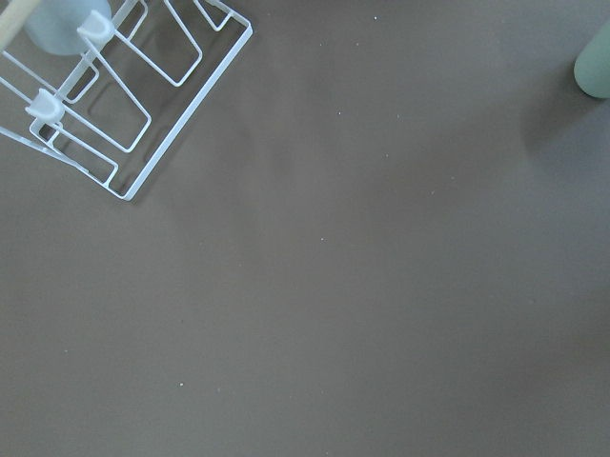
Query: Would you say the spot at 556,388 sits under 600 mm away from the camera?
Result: yep
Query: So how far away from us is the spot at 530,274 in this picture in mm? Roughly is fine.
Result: 438
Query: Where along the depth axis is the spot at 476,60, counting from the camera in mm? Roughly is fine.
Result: 462
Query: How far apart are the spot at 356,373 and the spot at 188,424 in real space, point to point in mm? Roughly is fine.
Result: 175
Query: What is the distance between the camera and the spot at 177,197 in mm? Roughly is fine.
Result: 464
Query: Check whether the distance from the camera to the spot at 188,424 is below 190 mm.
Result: nope
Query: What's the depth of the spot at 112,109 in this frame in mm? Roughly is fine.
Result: 477
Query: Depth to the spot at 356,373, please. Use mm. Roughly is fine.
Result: 437
